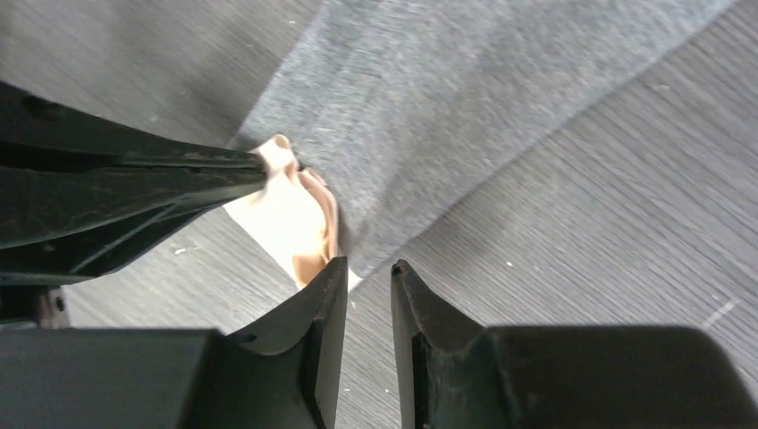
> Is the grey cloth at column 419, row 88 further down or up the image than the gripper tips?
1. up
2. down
1.
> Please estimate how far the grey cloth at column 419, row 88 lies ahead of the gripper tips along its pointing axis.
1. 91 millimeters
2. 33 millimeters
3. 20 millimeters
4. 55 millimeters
4.
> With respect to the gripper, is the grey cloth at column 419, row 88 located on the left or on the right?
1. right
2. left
1.
